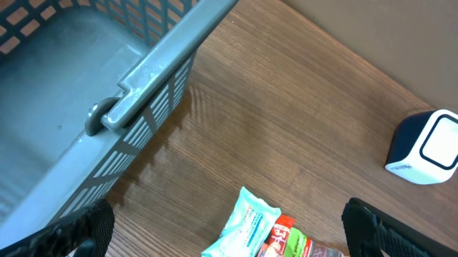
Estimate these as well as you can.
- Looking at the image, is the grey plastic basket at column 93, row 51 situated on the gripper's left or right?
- Left, I think.
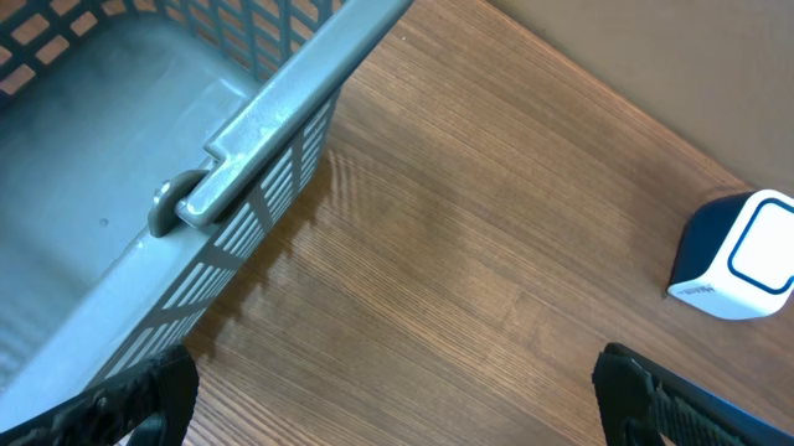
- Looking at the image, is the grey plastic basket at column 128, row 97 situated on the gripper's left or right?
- Left, I think.
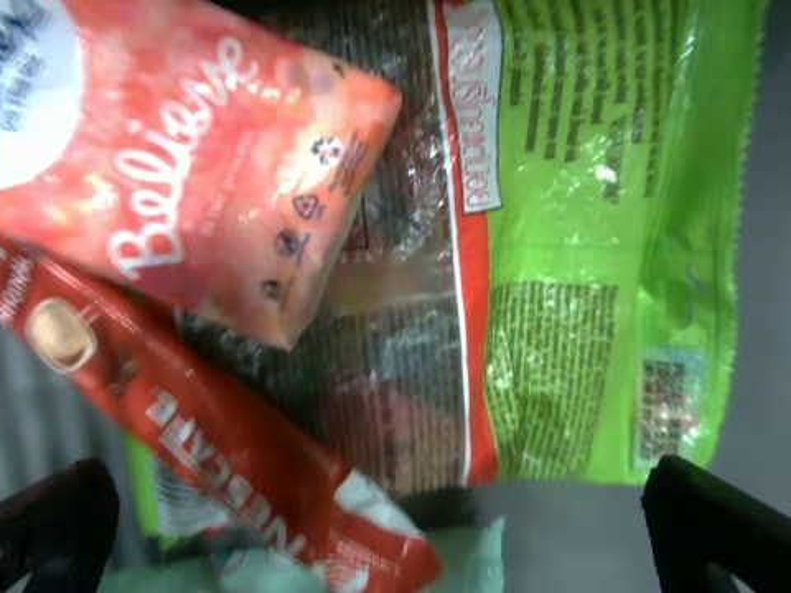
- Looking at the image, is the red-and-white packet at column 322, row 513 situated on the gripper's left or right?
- Left, I think.
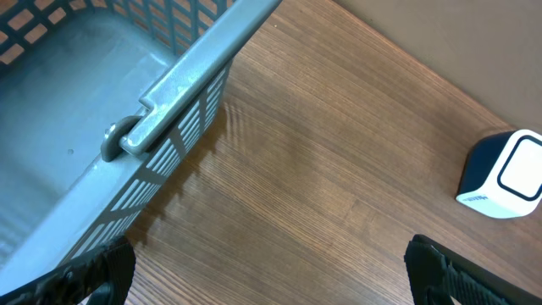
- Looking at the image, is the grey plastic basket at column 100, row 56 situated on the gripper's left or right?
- Left, I think.
